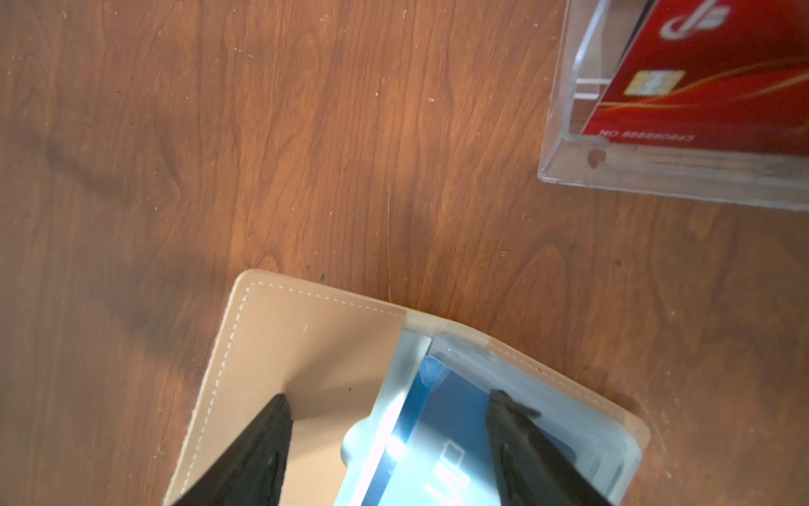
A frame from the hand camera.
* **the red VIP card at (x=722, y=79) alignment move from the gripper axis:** Right: 8.7 cm; up: 9.2 cm.
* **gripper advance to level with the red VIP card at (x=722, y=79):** 2.3 cm.
